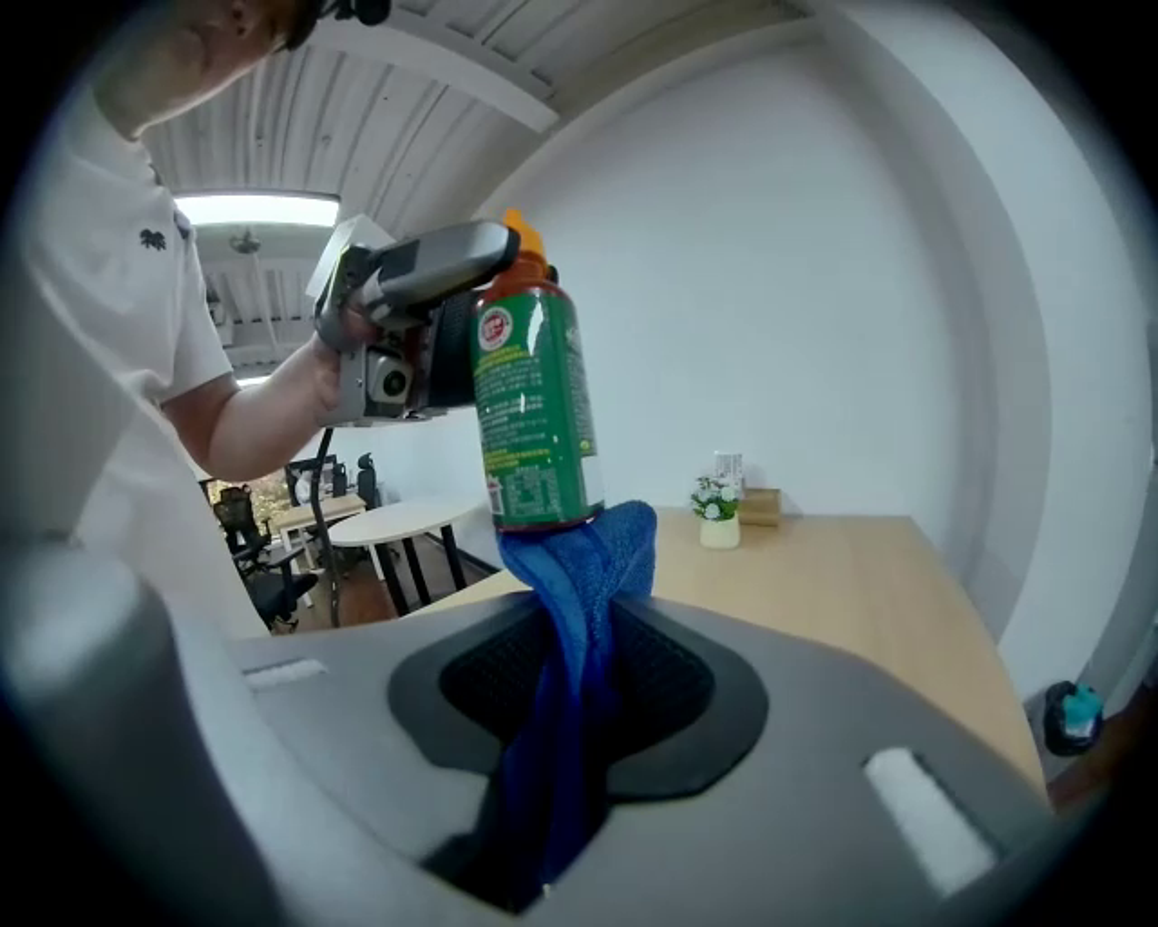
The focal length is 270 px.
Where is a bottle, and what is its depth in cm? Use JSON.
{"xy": [531, 408], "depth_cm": 10.0}
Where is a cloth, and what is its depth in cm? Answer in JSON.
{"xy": [576, 616], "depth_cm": 9.1}
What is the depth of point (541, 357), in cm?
9.9
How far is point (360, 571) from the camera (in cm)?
258.5
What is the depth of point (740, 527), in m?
0.714
